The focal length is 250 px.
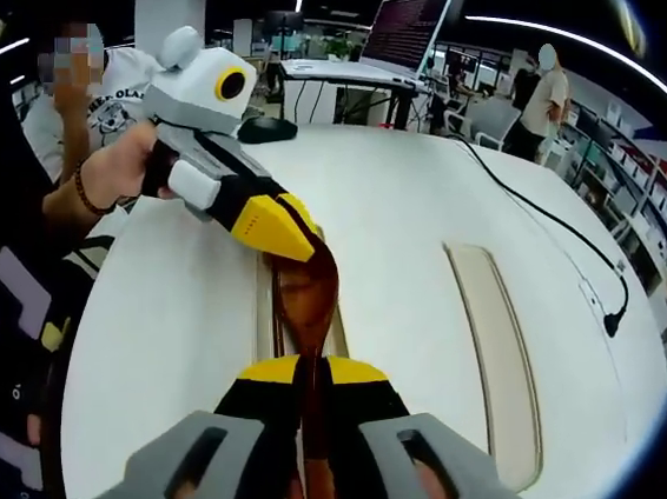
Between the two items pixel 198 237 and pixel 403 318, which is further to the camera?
pixel 198 237

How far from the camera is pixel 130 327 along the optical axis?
4.97 inches

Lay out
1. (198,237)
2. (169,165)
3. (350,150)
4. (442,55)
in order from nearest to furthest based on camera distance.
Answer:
(169,165) → (198,237) → (350,150) → (442,55)

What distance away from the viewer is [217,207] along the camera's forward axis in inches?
5.03

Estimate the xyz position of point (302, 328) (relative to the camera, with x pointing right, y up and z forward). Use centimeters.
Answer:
(-1.8, -4.7, 14.0)

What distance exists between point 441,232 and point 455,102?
12.059 feet

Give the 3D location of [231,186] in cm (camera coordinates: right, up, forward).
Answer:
(-5.5, 3.5, 12.5)

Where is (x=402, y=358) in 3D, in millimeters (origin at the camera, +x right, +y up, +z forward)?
(46, -71, 147)

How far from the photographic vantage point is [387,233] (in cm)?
23.1

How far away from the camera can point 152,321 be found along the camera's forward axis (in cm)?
13.5

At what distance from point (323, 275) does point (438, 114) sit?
2.29 metres

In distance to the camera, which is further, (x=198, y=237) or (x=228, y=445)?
(x=198, y=237)

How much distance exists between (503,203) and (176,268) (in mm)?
438

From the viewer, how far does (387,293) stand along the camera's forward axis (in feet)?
0.60

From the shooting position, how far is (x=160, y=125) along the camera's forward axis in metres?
0.12

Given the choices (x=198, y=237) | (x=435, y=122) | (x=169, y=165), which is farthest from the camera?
(x=435, y=122)

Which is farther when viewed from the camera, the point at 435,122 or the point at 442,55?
the point at 442,55

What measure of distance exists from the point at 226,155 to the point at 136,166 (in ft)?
0.23

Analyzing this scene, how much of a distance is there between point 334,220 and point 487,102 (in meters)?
2.33

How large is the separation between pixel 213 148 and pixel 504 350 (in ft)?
0.88

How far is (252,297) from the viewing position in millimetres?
165

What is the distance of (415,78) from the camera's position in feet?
1.19

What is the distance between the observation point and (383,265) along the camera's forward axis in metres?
0.20
